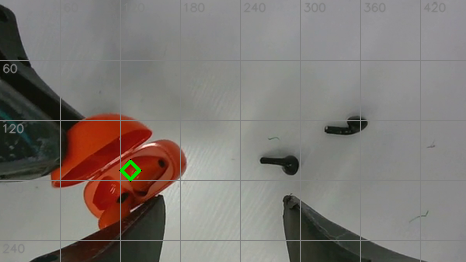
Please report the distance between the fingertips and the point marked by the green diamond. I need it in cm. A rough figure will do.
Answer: About 5 cm.
